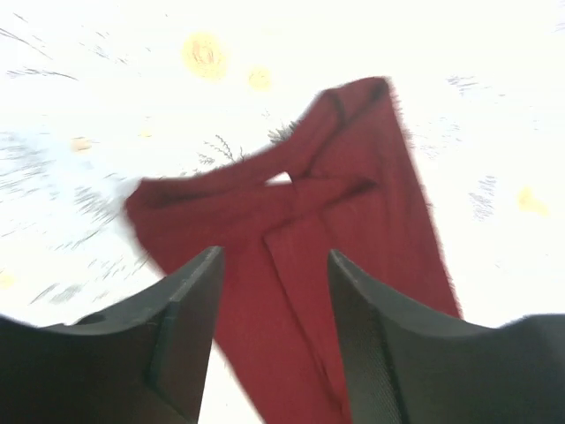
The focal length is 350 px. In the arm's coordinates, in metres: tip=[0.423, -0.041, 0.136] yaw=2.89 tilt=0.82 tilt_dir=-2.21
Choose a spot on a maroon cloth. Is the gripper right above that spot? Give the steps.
Maroon cloth: at (351, 200)
Where the gripper would land: (214, 219)
Gap right in the image ≈ 0.117 m
Gap up in the image ≈ 0.010 m
Image right, in the arm's axes = (cos(yaw), sin(yaw)) = (cos(2.89), sin(2.89)) = (-0.969, 0.249)
Image up, in the arm's axes = (-sin(yaw), cos(yaw)) = (-0.249, -0.969)
Move = gap right * image right + gap up * image up = 0.117 * (-0.969, 0.249) + 0.010 * (-0.249, -0.969) = (-0.116, 0.019) m
Goal = tip + move = (0.423, -0.041) + (-0.116, 0.019) = (0.307, -0.022) m
Length of the move = sqrt((-0.116)^2 + 0.019^2) = 0.118 m
Lined up (within 0.02 m)? 0.118 >= 0.02, so no
